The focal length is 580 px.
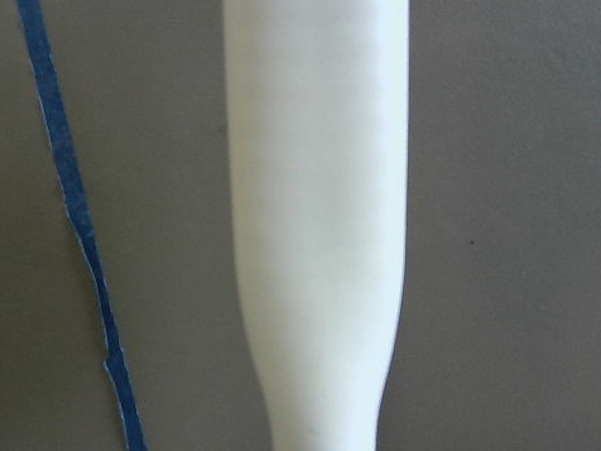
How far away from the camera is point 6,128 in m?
0.240

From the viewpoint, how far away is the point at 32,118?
0.238 m

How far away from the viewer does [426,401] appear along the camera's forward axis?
0.244 m

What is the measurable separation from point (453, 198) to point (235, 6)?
0.465ft

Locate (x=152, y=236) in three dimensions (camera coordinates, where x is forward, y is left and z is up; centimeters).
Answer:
(24.2, 6.2, -0.5)

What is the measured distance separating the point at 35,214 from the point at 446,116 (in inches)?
6.86

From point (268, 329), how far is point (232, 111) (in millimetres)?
44

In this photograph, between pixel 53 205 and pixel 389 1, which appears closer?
pixel 389 1

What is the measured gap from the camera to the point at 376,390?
11.9cm

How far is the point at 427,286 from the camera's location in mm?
236

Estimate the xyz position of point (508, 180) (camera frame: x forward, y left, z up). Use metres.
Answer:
(0.227, -0.079, 0.017)

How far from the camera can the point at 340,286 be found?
111 millimetres

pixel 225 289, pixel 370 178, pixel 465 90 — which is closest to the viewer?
pixel 370 178

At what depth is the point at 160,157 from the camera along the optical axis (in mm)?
236

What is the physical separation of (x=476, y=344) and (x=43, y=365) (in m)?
0.186

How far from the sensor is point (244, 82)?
11.3 centimetres

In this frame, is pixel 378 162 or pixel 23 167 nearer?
pixel 378 162

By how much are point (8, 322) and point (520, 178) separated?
0.735 feet

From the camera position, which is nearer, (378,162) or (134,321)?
(378,162)

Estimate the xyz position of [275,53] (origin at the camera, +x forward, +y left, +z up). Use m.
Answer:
(0.108, 0.005, 0.032)

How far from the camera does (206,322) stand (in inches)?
9.70

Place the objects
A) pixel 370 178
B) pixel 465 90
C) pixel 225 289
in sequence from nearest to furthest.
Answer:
1. pixel 370 178
2. pixel 465 90
3. pixel 225 289

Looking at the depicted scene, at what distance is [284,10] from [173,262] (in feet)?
0.510
